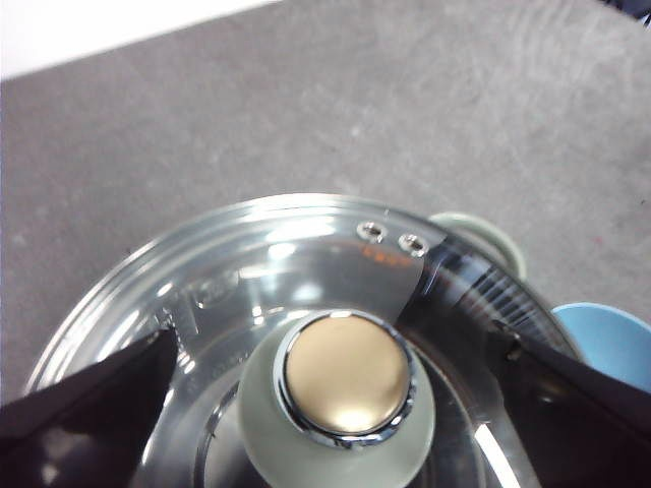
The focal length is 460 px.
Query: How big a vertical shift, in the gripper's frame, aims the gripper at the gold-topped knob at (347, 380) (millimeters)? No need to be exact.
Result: Approximately 19 mm down.
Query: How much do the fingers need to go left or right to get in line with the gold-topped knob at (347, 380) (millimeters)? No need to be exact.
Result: Around 5 mm right.
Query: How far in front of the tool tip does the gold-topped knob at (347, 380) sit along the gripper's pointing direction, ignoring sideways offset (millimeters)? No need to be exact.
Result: 6 mm in the pointing direction.
